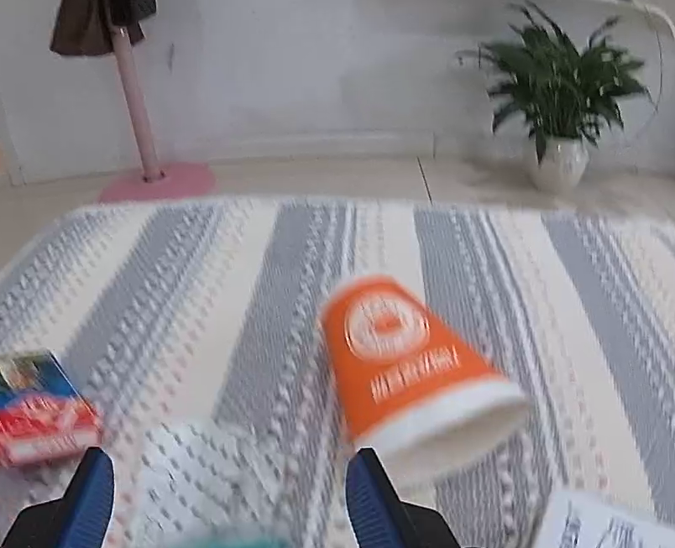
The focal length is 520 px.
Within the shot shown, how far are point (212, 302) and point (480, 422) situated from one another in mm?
206

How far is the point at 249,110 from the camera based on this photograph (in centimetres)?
161.5

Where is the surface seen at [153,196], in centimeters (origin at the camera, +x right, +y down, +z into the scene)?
(-53.1, -23.6, 144.3)

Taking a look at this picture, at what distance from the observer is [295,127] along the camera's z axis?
5.397 ft

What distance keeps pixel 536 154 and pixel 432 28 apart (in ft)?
1.583

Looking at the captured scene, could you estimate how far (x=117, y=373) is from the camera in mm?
309

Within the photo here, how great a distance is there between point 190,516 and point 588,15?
1.721m

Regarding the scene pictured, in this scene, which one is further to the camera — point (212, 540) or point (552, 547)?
point (212, 540)

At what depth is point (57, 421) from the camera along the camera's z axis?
239mm

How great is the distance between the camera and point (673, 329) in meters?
0.340

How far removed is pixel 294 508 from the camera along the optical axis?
0.233 m

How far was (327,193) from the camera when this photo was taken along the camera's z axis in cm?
144.4

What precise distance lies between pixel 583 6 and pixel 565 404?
155.1 centimetres

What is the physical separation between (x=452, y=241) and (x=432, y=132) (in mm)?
1295

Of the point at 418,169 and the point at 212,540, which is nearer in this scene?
the point at 212,540

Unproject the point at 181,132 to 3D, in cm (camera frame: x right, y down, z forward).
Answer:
(-50.8, -49.2, 165.7)

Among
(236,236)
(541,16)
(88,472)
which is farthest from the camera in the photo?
(541,16)

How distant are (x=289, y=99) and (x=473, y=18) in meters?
0.647

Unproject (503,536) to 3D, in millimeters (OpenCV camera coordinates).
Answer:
(85, 120, 216)

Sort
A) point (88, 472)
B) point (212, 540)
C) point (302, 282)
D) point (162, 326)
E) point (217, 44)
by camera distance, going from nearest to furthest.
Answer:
point (88, 472) < point (212, 540) < point (162, 326) < point (302, 282) < point (217, 44)

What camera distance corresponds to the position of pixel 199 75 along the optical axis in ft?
5.073

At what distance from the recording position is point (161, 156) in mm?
1692

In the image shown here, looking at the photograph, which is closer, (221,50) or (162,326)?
(162,326)
